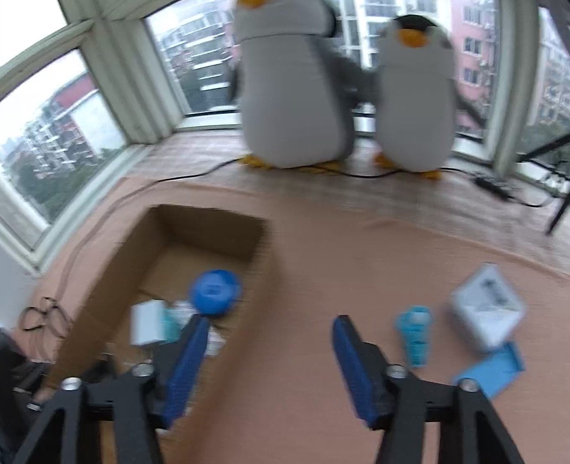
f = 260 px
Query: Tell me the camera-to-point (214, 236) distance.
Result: 277 mm
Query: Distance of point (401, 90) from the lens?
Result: 250 mm
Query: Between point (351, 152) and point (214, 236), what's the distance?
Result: 218 mm
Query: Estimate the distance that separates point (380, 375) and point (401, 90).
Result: 297 mm
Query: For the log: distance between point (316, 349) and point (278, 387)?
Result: 47 mm
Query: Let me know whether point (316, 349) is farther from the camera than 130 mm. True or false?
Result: True
